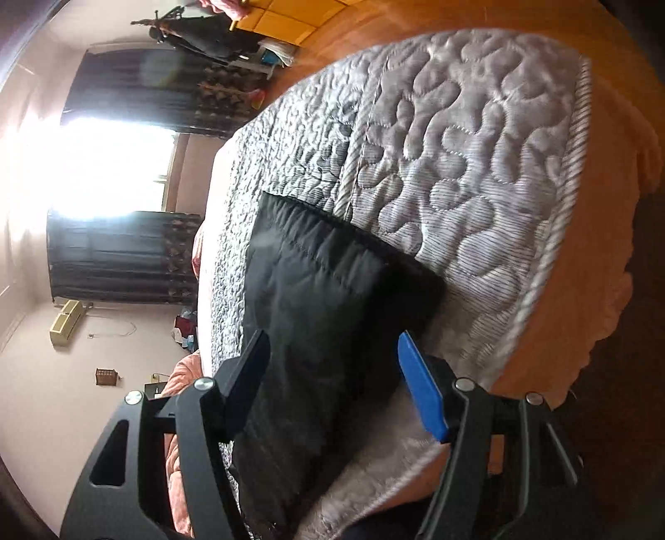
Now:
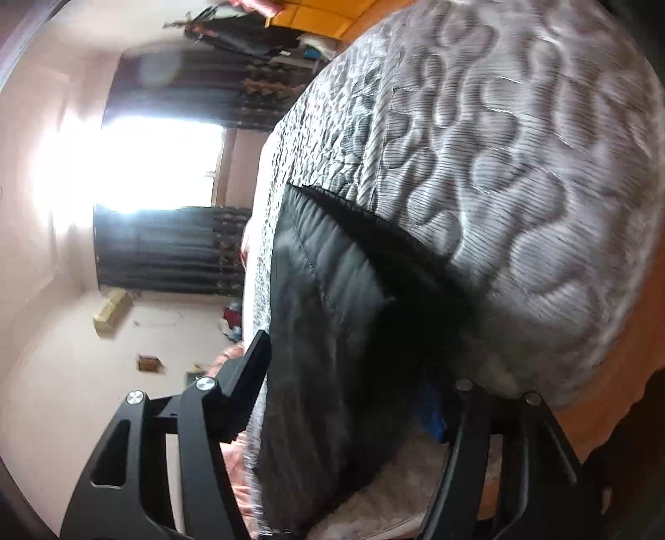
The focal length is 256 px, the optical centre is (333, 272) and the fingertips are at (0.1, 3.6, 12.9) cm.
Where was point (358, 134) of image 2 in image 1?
[335, 157]
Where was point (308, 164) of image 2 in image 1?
[279, 176]
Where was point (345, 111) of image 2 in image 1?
[321, 133]
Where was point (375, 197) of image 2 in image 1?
[351, 210]
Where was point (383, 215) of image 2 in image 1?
[358, 225]
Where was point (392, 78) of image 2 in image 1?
[368, 113]
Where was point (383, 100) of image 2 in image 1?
[360, 131]
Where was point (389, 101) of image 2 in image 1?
[365, 133]
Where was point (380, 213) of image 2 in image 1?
[355, 223]
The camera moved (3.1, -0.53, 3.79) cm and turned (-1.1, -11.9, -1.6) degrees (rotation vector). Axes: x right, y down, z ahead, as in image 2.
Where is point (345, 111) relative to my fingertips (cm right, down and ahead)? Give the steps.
In image 1: (321, 133)
Lens distortion: too large to triangulate
Depth by eye ≈ 21.0 cm
Right of the camera ≈ 1.2 cm
Down from the camera ≈ -15.3 cm
Offset = (right, down, depth) − fingertips = (1.2, -15.3, 21.0) − (0.1, 3.6, 12.9) = (1.1, -18.9, 8.1) cm
Between the fingers? no
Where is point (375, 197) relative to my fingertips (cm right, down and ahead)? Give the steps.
In image 1: (351, 210)
Lens distortion: small
Without the rotation = (351, 210) rotated by (1.1, 11.9, 1.6) degrees = (408, 204)
Shift in x = 408 − 375 = 33 px
Pixels from centre = 408 − 333 = 75 px
Depth = (focal length × move right − pixels from centre × move ahead) / shift = (256 × 3.1 − 75 × 3.79) / 33 = (793.6 − 284.25) / 33 = 509.35 / 33 = 15.4 cm
Right of the camera ≈ 2.7 cm
Down from the camera ≈ -4.7 cm
Offset = (right, down, depth) − fingertips = (2.7, -4.7, 15.4) − (0.1, 3.6, 12.9) = (2.6, -8.3, 2.5) cm
Between the fingers? no
